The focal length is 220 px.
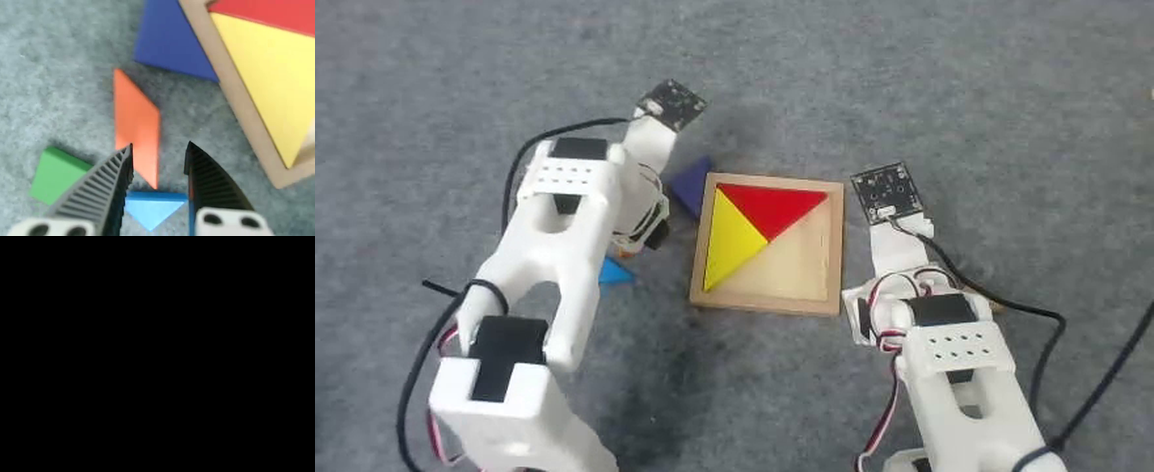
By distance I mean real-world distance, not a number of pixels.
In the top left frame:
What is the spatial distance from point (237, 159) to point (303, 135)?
0.04 meters

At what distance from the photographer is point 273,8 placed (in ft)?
0.34

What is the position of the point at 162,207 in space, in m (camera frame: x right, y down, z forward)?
(0.007, 0.059, 0.143)

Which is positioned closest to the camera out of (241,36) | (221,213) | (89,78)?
(221,213)

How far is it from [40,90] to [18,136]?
0.04 meters

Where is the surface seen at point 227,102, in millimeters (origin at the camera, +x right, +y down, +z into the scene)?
(42, -7, 126)

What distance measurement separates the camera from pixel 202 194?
0.09 metres

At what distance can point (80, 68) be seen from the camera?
4.95 inches

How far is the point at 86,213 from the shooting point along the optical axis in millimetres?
78

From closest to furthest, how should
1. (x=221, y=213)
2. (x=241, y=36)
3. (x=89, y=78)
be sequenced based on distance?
(x=221, y=213) < (x=241, y=36) < (x=89, y=78)

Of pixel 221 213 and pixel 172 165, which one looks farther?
pixel 172 165

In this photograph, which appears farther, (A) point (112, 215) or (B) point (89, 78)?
(B) point (89, 78)

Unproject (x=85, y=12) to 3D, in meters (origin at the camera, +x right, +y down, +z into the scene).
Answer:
(-0.035, -0.053, 0.117)

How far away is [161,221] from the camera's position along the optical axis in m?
0.15

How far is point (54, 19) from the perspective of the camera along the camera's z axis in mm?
119

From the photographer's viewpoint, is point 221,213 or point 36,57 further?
point 36,57

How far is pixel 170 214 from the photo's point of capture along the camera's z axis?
15.3 centimetres

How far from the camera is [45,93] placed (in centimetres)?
13.1

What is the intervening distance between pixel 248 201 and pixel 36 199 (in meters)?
0.15

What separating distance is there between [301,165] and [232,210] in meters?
0.07

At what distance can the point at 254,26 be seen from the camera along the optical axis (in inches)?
4.14

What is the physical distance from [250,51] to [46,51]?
4.21 inches

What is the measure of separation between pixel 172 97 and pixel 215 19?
4.5cm
